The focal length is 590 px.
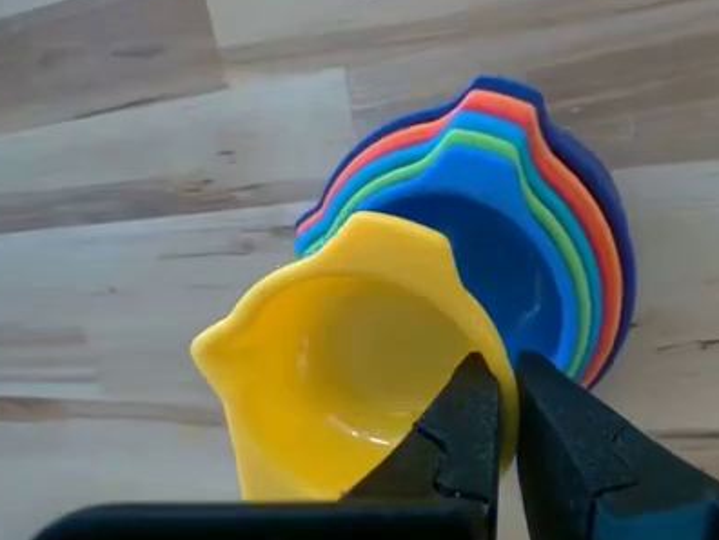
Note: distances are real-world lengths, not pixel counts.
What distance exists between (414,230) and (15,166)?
10.07 inches

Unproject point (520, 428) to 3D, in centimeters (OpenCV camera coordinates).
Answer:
(2.5, 2.4, 8.7)

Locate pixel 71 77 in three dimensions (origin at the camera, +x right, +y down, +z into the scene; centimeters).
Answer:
(-11.7, -7.9, 26.1)

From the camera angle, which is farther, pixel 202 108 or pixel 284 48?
pixel 202 108

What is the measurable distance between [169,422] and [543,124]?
242mm

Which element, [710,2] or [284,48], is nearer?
[710,2]

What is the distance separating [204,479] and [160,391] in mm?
49

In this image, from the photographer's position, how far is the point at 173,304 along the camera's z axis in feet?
0.902

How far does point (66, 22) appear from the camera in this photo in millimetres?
254

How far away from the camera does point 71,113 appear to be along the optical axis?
0.878 feet

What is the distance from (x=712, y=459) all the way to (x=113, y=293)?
0.262 m

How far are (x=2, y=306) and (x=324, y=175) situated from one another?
208mm

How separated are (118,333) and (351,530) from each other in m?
0.286

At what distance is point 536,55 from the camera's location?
17.4 cm

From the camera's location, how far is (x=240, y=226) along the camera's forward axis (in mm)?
245

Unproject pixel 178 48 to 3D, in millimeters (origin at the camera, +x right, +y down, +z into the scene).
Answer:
(-67, -83, 233)

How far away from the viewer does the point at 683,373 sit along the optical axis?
18.1cm

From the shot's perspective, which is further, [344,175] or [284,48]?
[284,48]

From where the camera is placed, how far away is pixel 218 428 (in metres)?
0.286

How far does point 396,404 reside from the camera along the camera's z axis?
12.5cm

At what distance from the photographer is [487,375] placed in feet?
0.297

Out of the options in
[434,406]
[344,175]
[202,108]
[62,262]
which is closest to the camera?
[434,406]

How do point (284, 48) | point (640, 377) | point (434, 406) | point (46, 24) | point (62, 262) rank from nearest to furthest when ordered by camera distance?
point (434, 406)
point (640, 377)
point (284, 48)
point (46, 24)
point (62, 262)
